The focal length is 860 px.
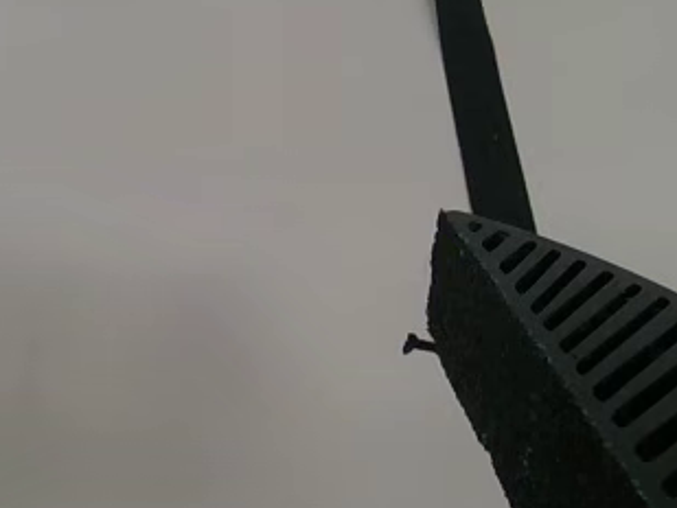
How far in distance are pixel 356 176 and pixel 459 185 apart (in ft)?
0.140

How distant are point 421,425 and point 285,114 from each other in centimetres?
15.5

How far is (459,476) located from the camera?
0.292 metres

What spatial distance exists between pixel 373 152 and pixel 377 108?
0.091 ft

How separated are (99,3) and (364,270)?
200 millimetres

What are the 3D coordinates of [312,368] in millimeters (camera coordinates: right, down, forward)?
(-10, 41, 309)

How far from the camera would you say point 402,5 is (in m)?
0.438

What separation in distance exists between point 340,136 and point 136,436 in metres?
0.162

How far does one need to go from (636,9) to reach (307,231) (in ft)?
0.731

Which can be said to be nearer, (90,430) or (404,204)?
(90,430)

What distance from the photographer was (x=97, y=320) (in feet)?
1.012

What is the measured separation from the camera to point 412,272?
34.0 cm

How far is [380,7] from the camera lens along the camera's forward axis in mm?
436

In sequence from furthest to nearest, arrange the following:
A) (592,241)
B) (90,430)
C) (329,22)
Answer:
(329,22) → (592,241) → (90,430)

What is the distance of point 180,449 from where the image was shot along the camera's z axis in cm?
28.3

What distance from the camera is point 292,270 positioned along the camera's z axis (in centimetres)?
33.3

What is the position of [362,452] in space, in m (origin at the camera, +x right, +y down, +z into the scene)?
(0.007, 0.066, 0.292)

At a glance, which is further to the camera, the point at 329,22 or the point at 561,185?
the point at 329,22

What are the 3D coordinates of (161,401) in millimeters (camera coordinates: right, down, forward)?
(-61, 51, 293)

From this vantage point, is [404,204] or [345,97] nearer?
[404,204]

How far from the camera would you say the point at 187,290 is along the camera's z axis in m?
0.322

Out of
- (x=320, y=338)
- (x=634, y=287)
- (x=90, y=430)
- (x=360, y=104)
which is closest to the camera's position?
(x=634, y=287)

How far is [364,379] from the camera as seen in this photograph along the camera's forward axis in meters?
0.309
